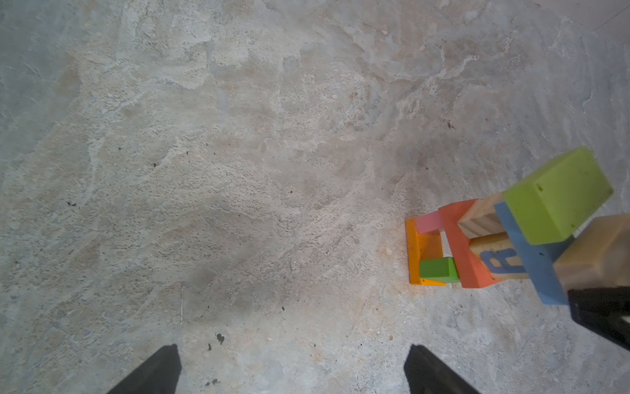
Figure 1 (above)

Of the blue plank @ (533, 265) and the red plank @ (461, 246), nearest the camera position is the blue plank.
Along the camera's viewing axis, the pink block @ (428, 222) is 0.222 m out.
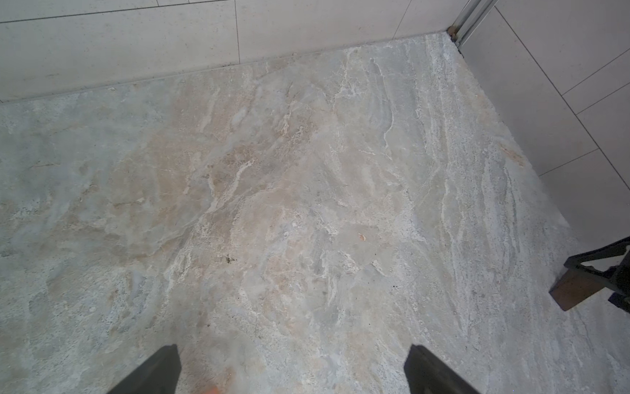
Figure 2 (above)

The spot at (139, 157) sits 0.304 m from the camera.
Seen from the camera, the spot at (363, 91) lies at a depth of 0.433 m.
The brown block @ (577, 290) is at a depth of 0.366 m.
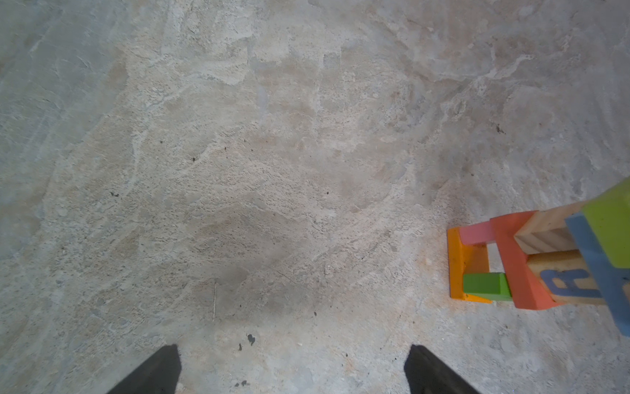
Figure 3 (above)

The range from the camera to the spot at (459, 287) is 0.211 m.
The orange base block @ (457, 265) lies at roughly 0.217 m from the camera.
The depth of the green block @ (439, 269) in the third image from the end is 0.203 m.
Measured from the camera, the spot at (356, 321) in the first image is 0.202 m away.
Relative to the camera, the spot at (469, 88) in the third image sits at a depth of 0.300 m.
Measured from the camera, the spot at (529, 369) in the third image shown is 0.221 m away.
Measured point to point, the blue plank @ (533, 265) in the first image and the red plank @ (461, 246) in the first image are 0.043 m apart.
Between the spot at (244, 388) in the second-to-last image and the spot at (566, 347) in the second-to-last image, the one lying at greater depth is the spot at (566, 347) in the second-to-last image.
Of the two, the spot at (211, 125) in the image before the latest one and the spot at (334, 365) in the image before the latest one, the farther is the spot at (211, 125) in the image before the latest one.
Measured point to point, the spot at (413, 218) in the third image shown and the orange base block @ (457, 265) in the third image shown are 0.051 m apart.
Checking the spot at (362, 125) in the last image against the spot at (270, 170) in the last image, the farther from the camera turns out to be the spot at (362, 125) in the last image.
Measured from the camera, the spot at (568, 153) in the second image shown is 0.471 m away.
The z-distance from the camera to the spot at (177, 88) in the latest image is 0.198 m.
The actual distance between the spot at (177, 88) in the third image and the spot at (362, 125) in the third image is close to 0.165 m.
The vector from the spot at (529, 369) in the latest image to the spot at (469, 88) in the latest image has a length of 0.266 m.
